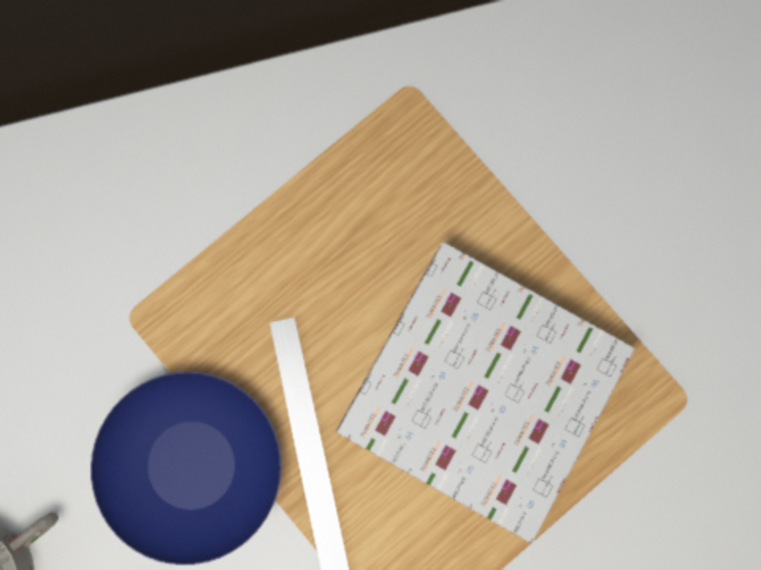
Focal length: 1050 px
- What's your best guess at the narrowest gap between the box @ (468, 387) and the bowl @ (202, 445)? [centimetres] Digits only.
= 5
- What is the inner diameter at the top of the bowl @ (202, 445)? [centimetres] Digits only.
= 16
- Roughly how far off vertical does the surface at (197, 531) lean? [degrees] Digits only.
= 59
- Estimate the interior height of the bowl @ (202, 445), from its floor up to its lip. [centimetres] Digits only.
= 4
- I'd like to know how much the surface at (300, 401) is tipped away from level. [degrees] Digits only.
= 0
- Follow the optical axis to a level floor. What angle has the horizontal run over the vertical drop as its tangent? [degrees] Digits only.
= 8
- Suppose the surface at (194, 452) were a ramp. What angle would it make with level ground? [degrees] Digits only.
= 0
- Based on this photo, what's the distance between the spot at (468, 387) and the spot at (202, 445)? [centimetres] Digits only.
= 24
